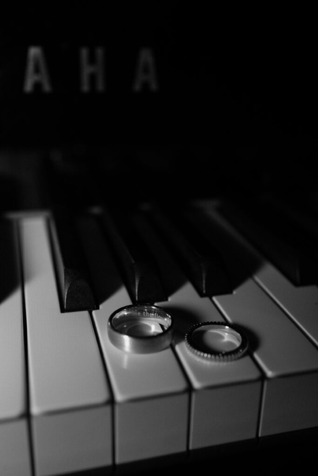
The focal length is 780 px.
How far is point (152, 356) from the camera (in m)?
0.298
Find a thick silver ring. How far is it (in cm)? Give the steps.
Position in the image: (140, 329)
Edge pixels: (107, 327), (172, 330)
Apparent span = sqrt((172 - 107)^2 + (330 - 327)^2) = 65 px
True span ≈ 2.6 cm
Distance from the camera = focal length * true span / apparent span = 780 * 2.6 / 65 = 31.2 cm
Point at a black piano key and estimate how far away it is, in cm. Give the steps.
Position in the image: (71, 265)
Edge pixels: (58, 211), (80, 310)
Apparent span = sqrt((80 - 58)^2 + (310 - 211)^2) = 101 px
True span ≈ 4.5 cm
Distance from the camera = focal length * true span / apparent span = 780 * 4.5 / 101 = 34.8 cm
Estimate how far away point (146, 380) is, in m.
0.285
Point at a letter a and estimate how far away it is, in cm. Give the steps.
Position in the image: (36, 71)
Edge pixels: (35, 46), (43, 92)
Apparent span = sqrt((43 - 35)^2 + (92 - 46)^2) = 47 px
True span ≈ 2.4 cm
Distance from the camera = focal length * true span / apparent span = 780 * 2.4 / 47 = 39.8 cm
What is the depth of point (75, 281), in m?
0.335
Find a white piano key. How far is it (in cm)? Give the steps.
Position in the image: (137, 373)
Edge pixels: (87, 221), (161, 455)
Apparent span = sqrt((161 - 87)^2 + (455 - 221)^2) = 245 px
True span ≈ 9.0 cm
Distance from the camera = focal length * true span / apparent span = 780 * 9.0 / 245 = 28.7 cm
